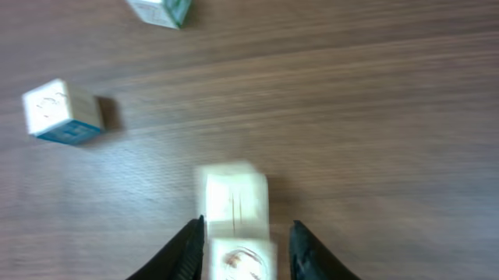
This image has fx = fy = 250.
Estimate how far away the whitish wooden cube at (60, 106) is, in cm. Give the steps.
Real size: about 4.6 cm
Opposite edges: (55, 79), (68, 144)
Size in pixels = sqrt((68 - 55)^2 + (144 - 79)^2) = 66 px
Depth = focal length * real size / size in pixels = 250 * 4.6 / 66 = 17.4 cm
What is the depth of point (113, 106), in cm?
19.0
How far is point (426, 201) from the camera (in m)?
0.146
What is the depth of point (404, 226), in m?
0.145
